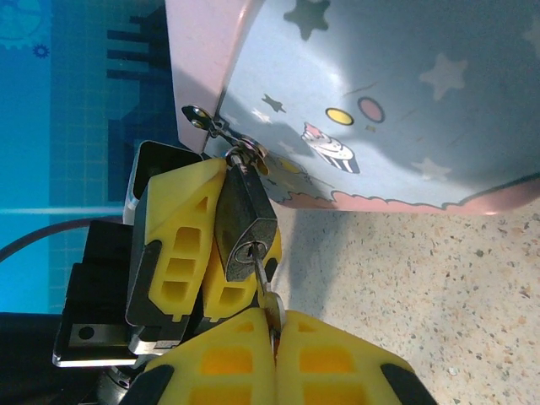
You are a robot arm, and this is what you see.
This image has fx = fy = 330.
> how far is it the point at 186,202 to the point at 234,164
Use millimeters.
Around 22 mm, point to point.
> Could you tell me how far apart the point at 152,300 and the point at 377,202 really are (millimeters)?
About 92 mm.
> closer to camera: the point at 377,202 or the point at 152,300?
It's the point at 377,202.
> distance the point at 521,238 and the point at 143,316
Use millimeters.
They're about 152 mm apart.
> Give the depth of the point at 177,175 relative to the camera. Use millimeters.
Approximately 131 mm.
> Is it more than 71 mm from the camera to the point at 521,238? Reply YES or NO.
YES.
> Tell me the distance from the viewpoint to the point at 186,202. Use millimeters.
The camera is 118 mm from the point at 186,202.
